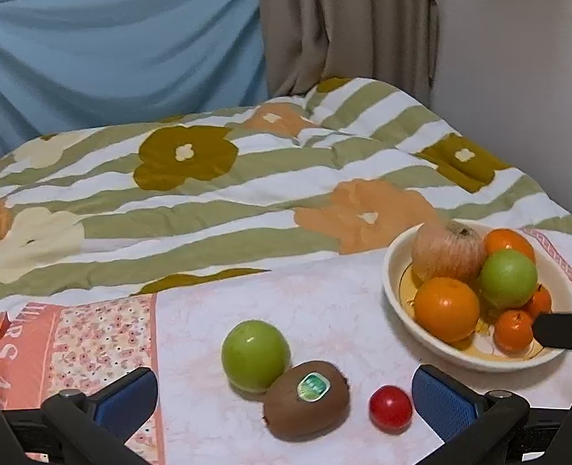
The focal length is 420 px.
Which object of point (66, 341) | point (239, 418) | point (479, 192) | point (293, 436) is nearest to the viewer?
point (293, 436)

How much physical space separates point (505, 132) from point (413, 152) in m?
0.387

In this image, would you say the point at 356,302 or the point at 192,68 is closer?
the point at 356,302

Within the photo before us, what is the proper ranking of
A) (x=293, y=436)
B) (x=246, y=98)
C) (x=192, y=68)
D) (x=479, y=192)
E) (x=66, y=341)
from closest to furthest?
(x=293, y=436) → (x=66, y=341) → (x=479, y=192) → (x=192, y=68) → (x=246, y=98)

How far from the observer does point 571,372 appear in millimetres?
296

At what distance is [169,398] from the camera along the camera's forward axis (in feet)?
0.998

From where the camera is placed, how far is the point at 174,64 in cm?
137.1

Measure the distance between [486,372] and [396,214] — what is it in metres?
0.514

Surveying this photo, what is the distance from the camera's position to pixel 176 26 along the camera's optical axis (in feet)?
4.260

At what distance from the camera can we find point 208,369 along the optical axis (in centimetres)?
32.8

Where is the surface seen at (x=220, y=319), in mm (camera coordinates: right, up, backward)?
(-60, -79, -372)

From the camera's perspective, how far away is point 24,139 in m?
1.310

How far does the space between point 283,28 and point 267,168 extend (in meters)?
0.609

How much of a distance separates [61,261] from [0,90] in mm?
939

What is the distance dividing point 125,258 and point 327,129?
70.4cm

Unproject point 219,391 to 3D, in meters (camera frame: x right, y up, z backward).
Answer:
(-0.053, -0.125, -0.310)

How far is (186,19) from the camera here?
1296 millimetres

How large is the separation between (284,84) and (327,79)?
0.523 ft

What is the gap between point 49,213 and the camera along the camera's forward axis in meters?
0.843

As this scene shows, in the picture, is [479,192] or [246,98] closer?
[479,192]

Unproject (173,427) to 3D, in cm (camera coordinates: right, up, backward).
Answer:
(-8.6, -14.6, -28.2)

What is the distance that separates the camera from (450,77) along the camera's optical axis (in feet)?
4.434

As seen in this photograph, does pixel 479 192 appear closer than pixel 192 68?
Yes
